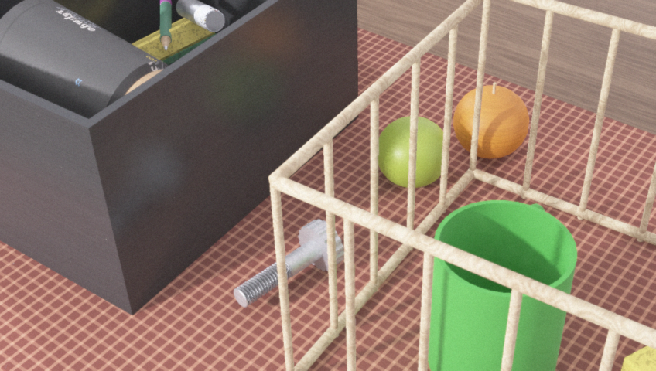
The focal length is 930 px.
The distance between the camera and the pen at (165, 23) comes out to 79.6 centimeters.
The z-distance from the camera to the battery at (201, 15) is 76.2 centimeters.
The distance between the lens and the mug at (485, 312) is 55.8 centimeters.
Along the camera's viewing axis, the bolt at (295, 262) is 68.8 centimeters out.
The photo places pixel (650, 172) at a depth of 79.6 centimeters.
